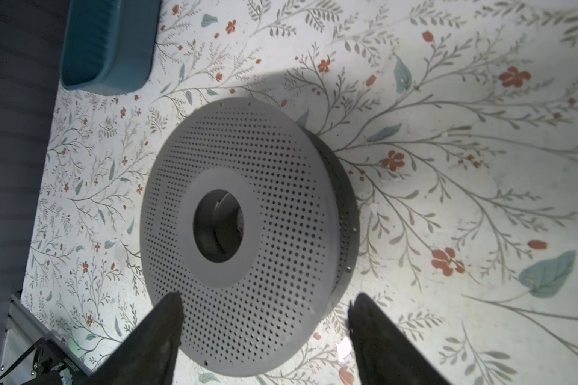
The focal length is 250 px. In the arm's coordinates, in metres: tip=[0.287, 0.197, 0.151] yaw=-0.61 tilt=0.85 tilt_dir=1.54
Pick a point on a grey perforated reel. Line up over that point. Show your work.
Grey perforated reel: pixel (271, 162)
Where the gripper would land: (325, 273)
Error right in the picture: about -0.036 m
Error up in the picture: about 0.069 m
Picture right, in the arm's axes = (cos(yaw), sin(yaw)) = (cos(-0.61), sin(-0.61)) = (0.820, -0.573)
Picture up, in the arm's axes = (-sin(yaw), cos(yaw)) = (0.573, 0.820)
Move = error right * picture right + error up * picture up = -0.036 * (0.820, -0.573) + 0.069 * (0.573, 0.820) = (0.010, 0.077) m
New position = tip + move = (0.287, 0.197) + (0.010, 0.077) = (0.297, 0.274) m
Distance to move = sqrt(0.010^2 + 0.077^2) = 0.078 m
Lined up to begin with (within 0.02 m)? 0.078 >= 0.02, so no
